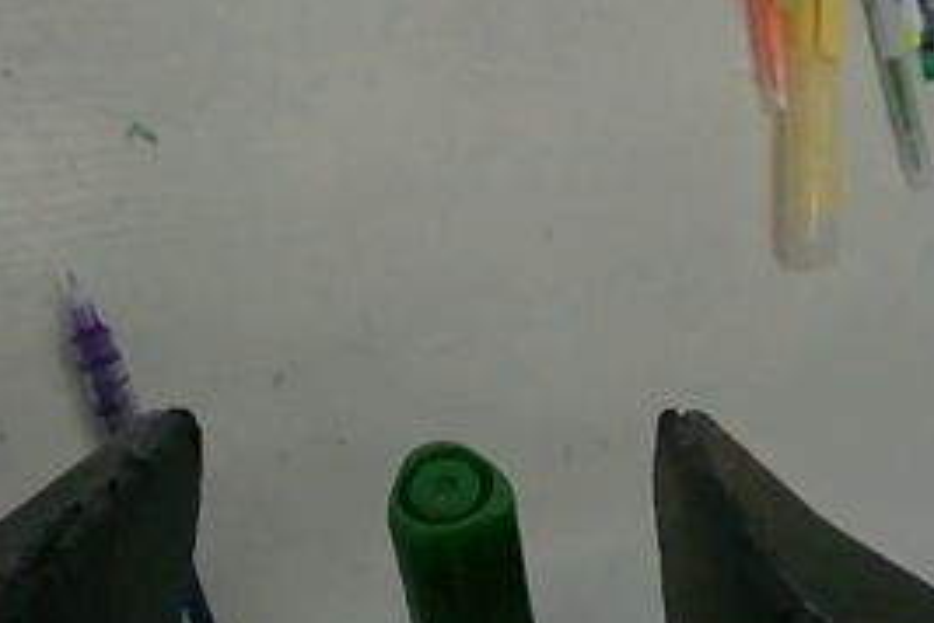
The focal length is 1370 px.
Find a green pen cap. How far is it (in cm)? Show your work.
Location: (453, 516)
Opposite edges: (403, 586), (522, 558)
Size in pixels = √((522 − 403)² + (586 − 558)²) = 122 px
Physical size ≈ 1.2 cm
Distance = focal length × physical size / size in pixels = 1370 × 1.2 / 122 = 13.5 cm
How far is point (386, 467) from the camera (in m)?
0.36
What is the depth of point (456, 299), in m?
0.38
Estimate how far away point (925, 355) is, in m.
0.53
